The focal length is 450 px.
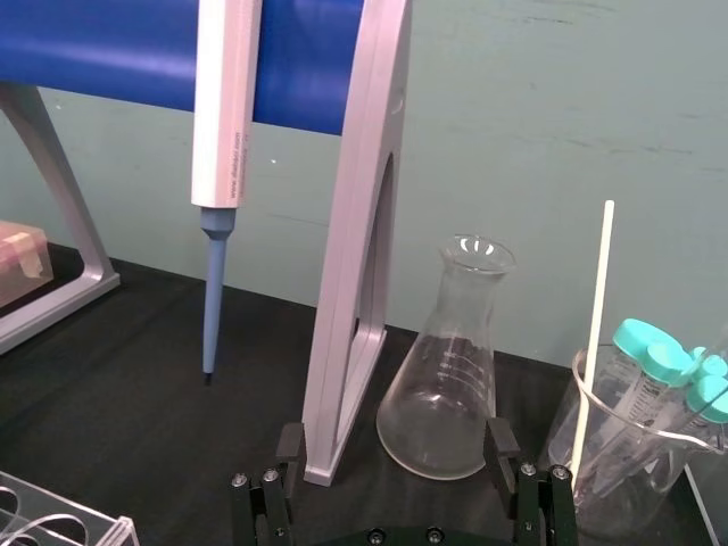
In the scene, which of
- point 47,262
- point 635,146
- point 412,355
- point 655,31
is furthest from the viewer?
point 635,146

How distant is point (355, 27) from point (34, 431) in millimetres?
322

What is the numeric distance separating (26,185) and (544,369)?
982mm

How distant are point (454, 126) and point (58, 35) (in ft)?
1.448

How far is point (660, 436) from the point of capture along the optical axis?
218 millimetres

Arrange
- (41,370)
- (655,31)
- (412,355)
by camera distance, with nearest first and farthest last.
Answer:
(412,355) → (41,370) → (655,31)

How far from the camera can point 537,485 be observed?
0.476 feet

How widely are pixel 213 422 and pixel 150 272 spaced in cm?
23.2

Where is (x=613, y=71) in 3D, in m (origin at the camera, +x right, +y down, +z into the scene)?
(0.278, -0.237, 0.503)

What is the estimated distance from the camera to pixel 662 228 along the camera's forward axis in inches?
22.21

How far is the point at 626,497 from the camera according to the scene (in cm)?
25.5

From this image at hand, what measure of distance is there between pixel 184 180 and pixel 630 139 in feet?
2.156

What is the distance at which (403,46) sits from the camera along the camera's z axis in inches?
8.96

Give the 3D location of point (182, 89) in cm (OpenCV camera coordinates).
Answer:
(-10.3, -10.6, 24.6)

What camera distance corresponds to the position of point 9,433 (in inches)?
11.52

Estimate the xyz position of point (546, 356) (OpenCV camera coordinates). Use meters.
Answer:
(0.278, 0.119, 0.697)

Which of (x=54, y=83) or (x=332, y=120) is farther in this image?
(x=54, y=83)

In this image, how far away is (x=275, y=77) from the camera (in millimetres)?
234

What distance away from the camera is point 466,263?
0.253 metres

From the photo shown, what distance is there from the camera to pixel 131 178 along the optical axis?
777mm

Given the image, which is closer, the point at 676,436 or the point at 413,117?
the point at 676,436

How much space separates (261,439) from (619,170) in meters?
0.514

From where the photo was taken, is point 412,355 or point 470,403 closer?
point 470,403
